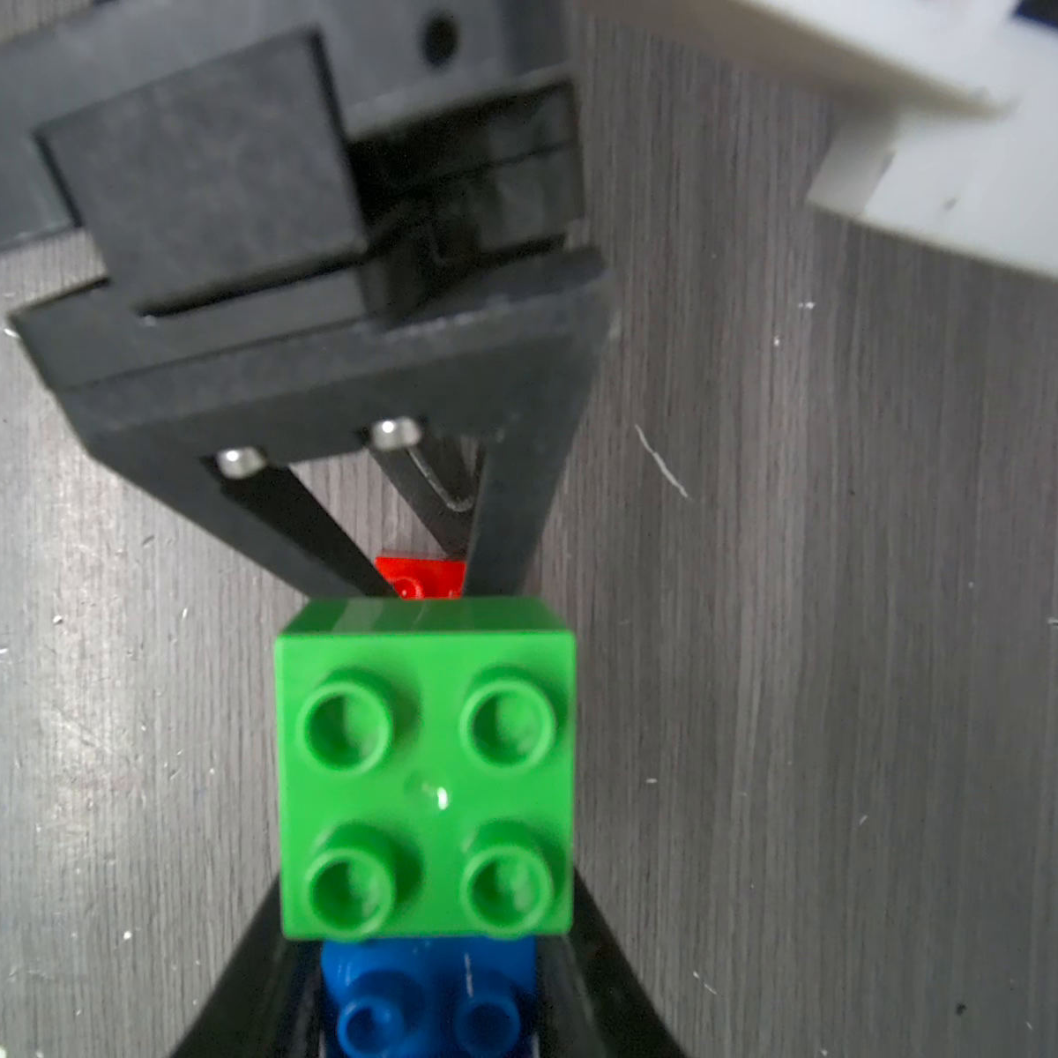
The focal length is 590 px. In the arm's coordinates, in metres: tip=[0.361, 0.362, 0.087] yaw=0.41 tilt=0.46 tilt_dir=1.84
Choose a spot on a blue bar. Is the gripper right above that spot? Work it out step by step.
Blue bar: at (425, 998)
Spot straight below the gripper: (452, 871)
Gap right in the picture ≈ -0.005 m
Gap up in the picture ≈ -0.008 m
Picture right, in the arm's axes = (cos(yaw), sin(yaw)) = (cos(0.41), sin(0.41)) = (0.917, 0.399)
Picture up, in the arm's axes = (-sin(yaw), cos(yaw)) = (-0.399, 0.917)
Move = gap right × picture right + gap up × picture up = -0.005 × (0.917, 0.399) + (-0.008) × (-0.399, 0.917) = (-0.001, -0.009) m
New position = tip + move = (0.361, 0.362) + (-0.001, -0.009) = (0.360, 0.353) m
Distance to move = √((-0.001)² + (-0.009)²) = 0.009 m
Lined up (within 0.02 m)? 0.009 < 0.02, so yes
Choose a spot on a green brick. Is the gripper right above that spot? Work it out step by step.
Green brick: at (421, 765)
Spot straight below the gripper: (452, 871)
Gap right in the picture ≈ -0.005 m
Gap up in the picture ≈ 0.026 m
Picture right, in the arm's axes = (cos(yaw), sin(yaw)) = (cos(0.41), sin(0.41)) = (0.917, 0.399)
Picture up, in the arm's axes = (-sin(yaw), cos(yaw)) = (-0.399, 0.917)
Move = gap right × picture right + gap up × picture up = -0.005 × (0.917, 0.399) + 0.026 × (-0.399, 0.917) = (-0.015, 0.022) m
New position = tip + move = (0.361, 0.362) + (-0.015, 0.022) = (0.346, 0.384) m
Distance to move = √((-0.015)² + 0.022²) = 0.027 m
Lined up (within 0.02 m)? 0.027 ≥ 0.02, so no
